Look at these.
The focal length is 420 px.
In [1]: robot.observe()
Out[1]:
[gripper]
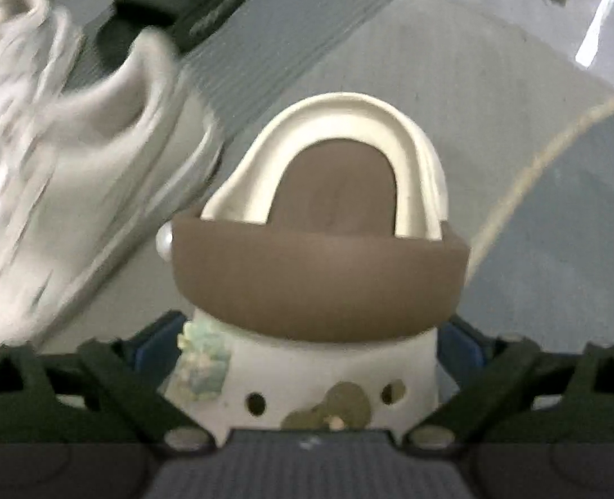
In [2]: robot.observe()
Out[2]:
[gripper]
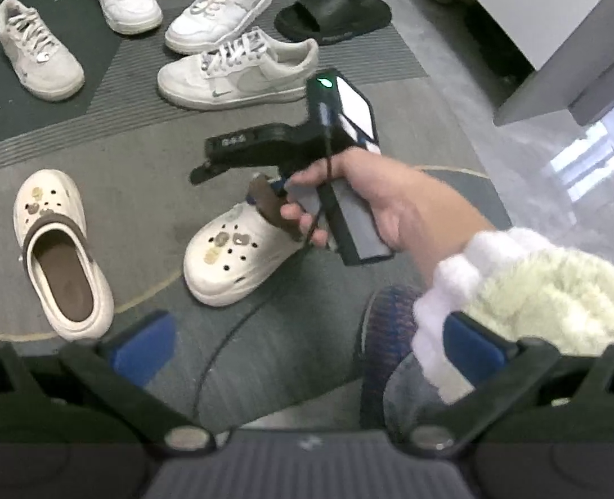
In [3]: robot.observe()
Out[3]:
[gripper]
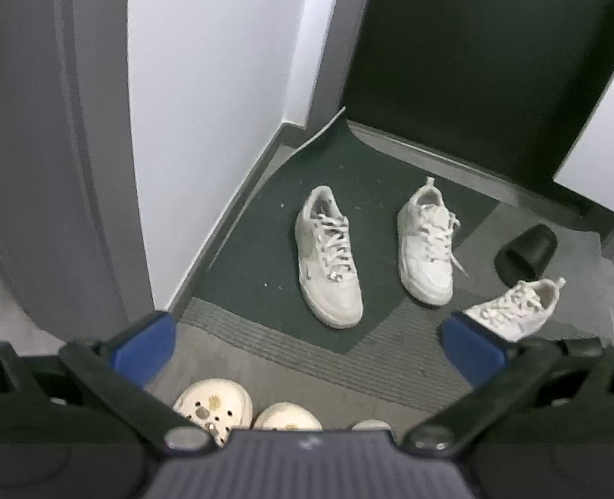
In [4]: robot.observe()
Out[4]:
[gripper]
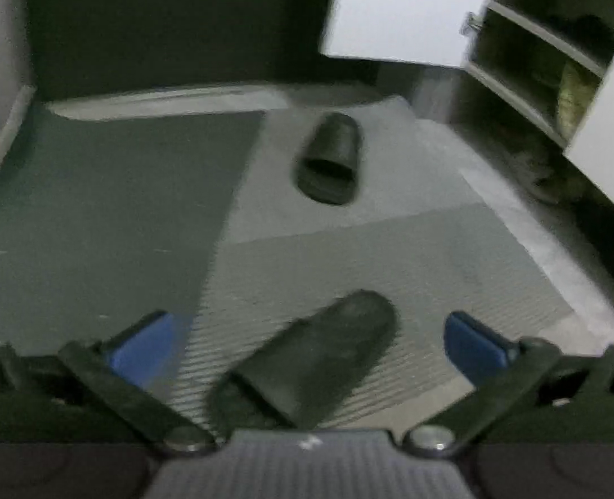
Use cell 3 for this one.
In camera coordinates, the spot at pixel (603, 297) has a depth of 92.9 cm.
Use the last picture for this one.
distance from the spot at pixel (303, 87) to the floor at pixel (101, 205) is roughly 62.7 cm
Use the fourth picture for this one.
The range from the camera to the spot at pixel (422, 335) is 57.1 cm.
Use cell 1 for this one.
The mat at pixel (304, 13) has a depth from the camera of 32.4 cm.
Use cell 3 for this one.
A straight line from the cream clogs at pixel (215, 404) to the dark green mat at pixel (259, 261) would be 32.7 cm long.
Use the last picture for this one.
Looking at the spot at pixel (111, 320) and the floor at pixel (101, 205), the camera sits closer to the spot at pixel (111, 320).
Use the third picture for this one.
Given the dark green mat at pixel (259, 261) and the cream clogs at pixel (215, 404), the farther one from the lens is the dark green mat.
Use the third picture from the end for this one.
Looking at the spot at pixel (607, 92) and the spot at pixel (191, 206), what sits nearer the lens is the spot at pixel (191, 206).
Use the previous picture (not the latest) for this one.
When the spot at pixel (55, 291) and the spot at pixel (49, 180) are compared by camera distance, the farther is the spot at pixel (55, 291).
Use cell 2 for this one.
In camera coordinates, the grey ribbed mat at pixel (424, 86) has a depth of 81.2 cm.
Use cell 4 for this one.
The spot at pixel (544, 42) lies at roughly 91.6 cm from the camera.
